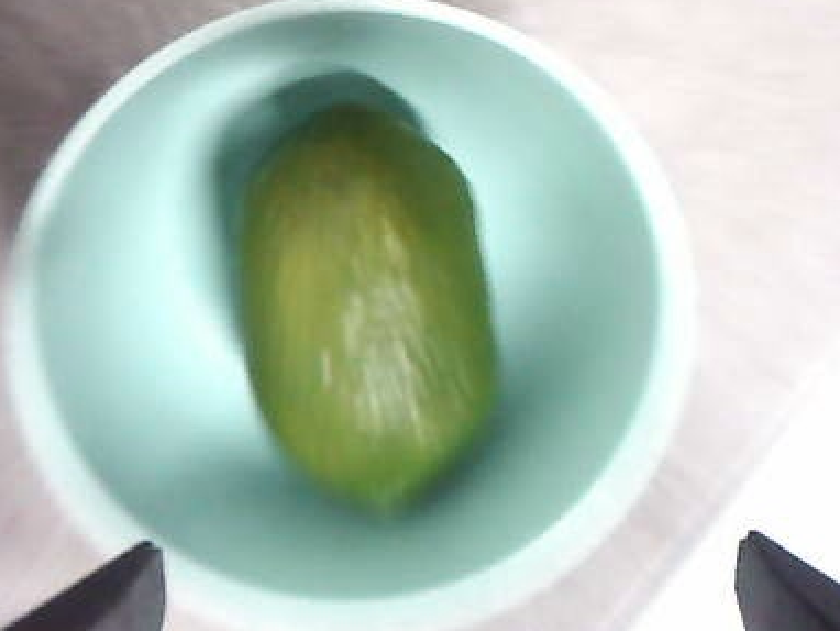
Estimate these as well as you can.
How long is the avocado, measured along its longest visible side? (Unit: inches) ~3.3 in
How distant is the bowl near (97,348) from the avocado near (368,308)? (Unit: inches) ~2.2 in
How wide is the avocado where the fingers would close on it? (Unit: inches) ~1.9 in
